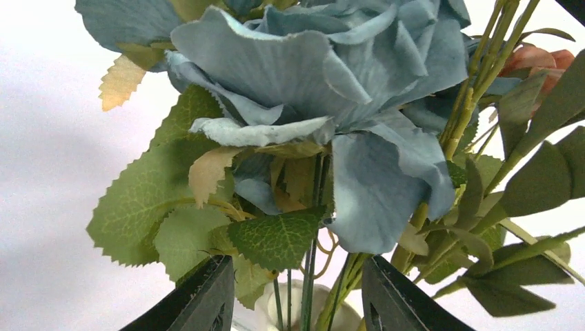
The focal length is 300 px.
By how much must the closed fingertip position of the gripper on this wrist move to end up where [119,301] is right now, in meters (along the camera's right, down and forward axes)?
(-0.225, 0.140, 0.282)

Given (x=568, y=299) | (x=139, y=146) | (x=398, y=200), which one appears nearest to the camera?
(x=398, y=200)

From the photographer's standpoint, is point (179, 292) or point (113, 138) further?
point (113, 138)

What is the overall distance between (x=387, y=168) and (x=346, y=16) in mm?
45

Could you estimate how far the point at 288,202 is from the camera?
0.116 m

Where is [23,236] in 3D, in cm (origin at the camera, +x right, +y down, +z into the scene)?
(-23.3, 6.2, 25.5)

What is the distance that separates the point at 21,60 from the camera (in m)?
0.217

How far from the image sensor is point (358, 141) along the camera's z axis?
91 millimetres

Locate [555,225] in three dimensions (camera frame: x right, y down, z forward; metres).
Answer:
(0.343, 0.080, 0.387)

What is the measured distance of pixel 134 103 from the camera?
0.312m

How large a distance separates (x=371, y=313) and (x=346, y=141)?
0.051m

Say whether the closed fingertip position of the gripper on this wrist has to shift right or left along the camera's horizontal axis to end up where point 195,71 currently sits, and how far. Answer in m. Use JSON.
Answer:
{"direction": "left", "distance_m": 0.031}

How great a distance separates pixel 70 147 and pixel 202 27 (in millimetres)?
262

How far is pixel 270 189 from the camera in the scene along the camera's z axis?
0.376 ft

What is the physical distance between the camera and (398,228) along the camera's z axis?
0.091m

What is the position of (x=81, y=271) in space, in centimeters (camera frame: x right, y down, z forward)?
(-22.7, 11.4, 31.6)

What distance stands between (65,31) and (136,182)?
223 mm

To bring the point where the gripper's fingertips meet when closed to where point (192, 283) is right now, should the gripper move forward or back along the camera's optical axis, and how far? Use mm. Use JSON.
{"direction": "back", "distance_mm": 24}

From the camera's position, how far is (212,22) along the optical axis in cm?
7.6

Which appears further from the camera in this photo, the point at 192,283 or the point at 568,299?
the point at 568,299

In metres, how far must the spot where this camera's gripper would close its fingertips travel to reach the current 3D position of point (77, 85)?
0.269

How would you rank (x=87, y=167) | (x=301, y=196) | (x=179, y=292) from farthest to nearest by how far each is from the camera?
1. (x=87, y=167)
2. (x=301, y=196)
3. (x=179, y=292)

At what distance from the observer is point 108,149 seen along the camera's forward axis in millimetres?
302

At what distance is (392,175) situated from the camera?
0.299ft

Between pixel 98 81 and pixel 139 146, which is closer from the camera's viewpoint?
pixel 98 81

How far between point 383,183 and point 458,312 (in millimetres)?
455

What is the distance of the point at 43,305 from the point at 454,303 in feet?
1.670
